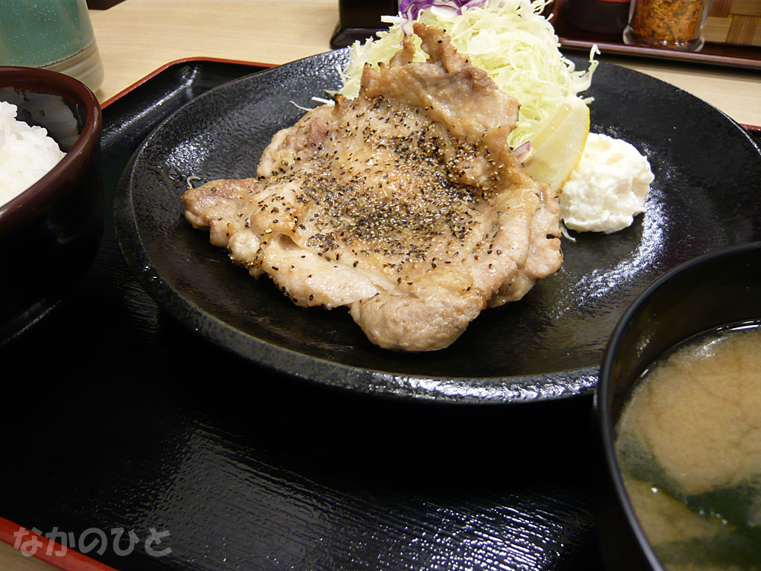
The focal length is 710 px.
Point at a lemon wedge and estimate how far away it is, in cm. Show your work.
Location: (558, 144)
Edge pixels: (539, 181), (581, 100)
Apparent span = sqrt((581 - 539)^2 + (181 - 100)^2) = 91 px
Actual span ≈ 4.3 cm
Depth = focal length * actual span / apparent span = 710 * 4.3 / 91 = 33.5 cm
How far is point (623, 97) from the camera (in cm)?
39.6
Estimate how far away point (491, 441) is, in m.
0.24
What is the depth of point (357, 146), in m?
0.32
